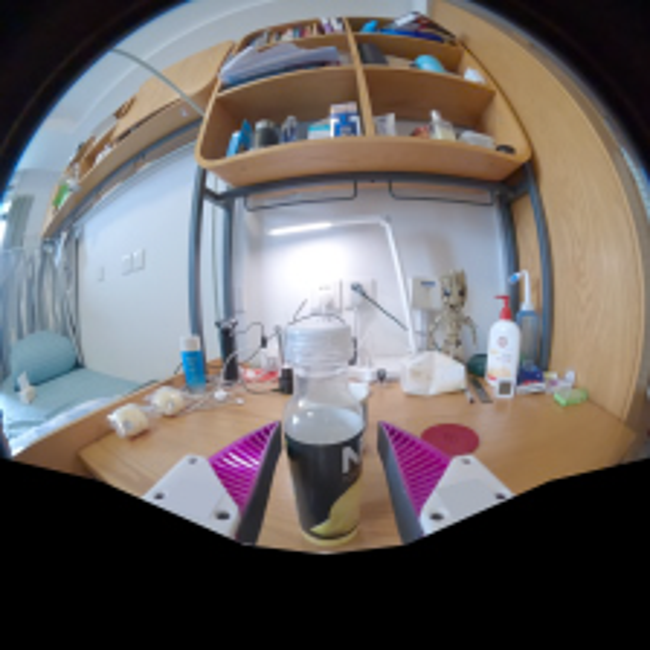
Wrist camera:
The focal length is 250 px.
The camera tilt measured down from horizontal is 7 deg.
